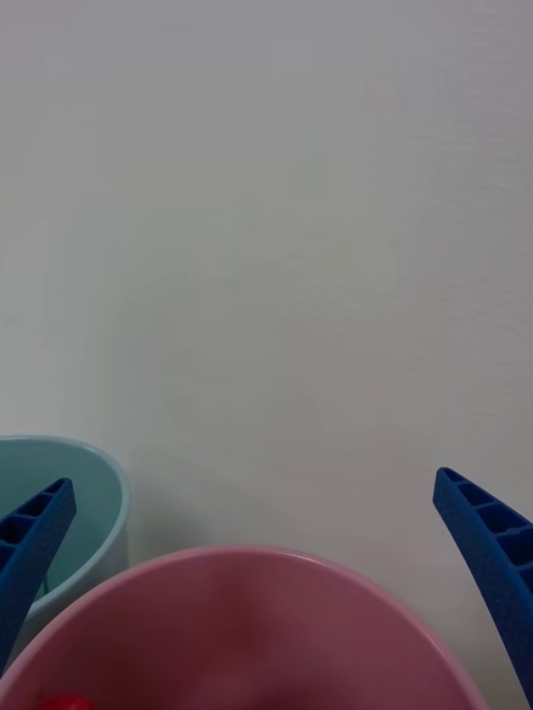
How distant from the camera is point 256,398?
310mm

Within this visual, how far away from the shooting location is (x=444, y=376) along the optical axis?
25.6cm

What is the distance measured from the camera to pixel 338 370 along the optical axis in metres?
0.280

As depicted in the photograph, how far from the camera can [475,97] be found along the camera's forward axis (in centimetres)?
21.9

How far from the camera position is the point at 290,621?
0.761 ft

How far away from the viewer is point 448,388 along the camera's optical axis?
25.7 centimetres

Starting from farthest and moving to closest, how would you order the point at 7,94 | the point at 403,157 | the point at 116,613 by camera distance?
the point at 7,94 → the point at 403,157 → the point at 116,613

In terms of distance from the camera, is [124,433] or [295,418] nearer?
[295,418]

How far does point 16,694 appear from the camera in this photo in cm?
16.5

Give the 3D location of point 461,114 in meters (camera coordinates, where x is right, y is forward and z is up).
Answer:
(0.091, 0.223, 0.112)

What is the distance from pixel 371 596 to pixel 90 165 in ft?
1.019

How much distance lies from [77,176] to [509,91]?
0.885 feet

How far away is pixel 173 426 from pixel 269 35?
25.4cm

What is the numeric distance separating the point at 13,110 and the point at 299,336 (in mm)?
274

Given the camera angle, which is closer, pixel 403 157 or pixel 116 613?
pixel 116 613

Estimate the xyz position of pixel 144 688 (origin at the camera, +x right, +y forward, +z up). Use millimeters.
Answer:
(-58, 222, -158)

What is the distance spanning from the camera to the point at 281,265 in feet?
0.912

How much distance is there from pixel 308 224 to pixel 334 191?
0.072ft

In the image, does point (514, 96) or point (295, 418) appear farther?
point (295, 418)

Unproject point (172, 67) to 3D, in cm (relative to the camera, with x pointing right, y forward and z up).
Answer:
(-5.5, 27.6, 16.9)

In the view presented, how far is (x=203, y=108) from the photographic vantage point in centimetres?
27.4

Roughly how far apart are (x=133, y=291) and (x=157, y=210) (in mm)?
61

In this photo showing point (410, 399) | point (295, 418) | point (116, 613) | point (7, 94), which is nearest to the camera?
point (116, 613)
